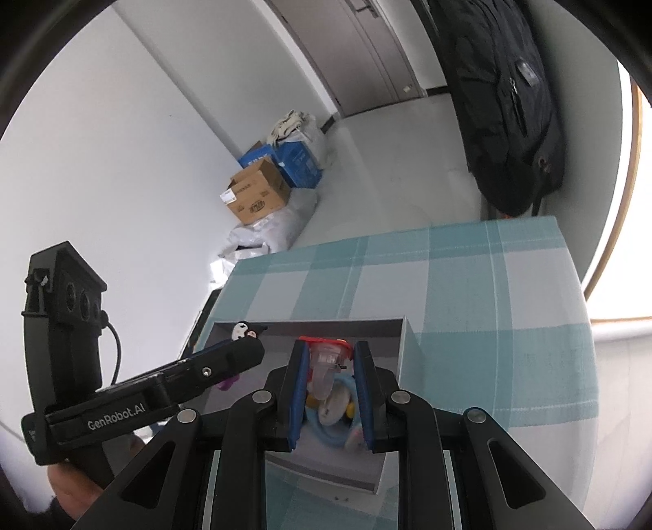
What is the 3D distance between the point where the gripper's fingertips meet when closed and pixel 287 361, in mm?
116

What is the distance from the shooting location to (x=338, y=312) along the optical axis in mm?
242

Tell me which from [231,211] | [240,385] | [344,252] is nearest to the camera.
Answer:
[240,385]

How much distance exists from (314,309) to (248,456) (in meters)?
0.21

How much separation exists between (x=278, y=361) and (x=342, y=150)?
1669 mm

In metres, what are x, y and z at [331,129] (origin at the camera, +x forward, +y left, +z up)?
(2.029, 0.011, 1.421)

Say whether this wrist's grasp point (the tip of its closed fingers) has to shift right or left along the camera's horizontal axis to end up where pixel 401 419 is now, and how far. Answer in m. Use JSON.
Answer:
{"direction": "right", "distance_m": 0.021}

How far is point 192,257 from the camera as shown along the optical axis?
101.6 cm

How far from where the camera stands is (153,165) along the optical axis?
79.8cm

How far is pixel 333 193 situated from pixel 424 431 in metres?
1.30

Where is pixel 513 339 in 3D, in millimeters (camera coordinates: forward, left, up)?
(144, -131, -41)

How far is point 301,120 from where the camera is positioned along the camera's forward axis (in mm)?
1198

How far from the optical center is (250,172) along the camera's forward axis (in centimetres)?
102.5

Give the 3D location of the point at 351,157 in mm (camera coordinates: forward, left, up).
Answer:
(1438, -115, 782)

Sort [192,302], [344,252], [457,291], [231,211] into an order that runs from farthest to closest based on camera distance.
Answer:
[231,211] > [192,302] > [344,252] > [457,291]

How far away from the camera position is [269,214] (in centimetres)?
113.1

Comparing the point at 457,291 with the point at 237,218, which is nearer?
the point at 457,291

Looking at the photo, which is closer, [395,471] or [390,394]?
[390,394]

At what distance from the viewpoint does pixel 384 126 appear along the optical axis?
157.2 cm

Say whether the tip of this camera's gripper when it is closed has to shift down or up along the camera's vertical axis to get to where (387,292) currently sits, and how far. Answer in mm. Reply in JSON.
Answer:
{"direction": "up", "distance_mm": 28}

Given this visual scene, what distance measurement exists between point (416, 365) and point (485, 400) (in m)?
0.06

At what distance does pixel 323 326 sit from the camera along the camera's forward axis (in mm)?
167

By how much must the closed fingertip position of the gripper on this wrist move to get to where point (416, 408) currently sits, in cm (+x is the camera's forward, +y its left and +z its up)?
(-5.8, -2.6, -0.5)

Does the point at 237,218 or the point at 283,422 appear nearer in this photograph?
the point at 283,422

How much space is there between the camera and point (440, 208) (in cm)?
84.8

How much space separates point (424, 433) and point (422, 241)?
0.699 feet

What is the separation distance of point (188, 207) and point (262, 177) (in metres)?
0.37
